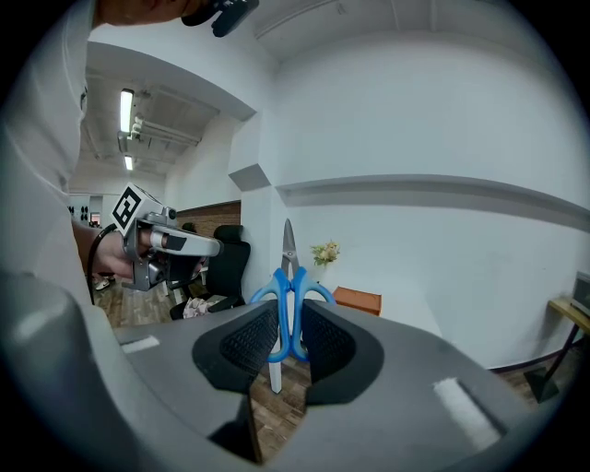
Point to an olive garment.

No olive garment in view.

Can you tell how far the point at <301, 184> is from the camera, in cm? A rough figure will do. Number only.

102

Is the point at <281, 130> or is the box @ <359, 300> the farther one from the camera?

point at <281, 130>

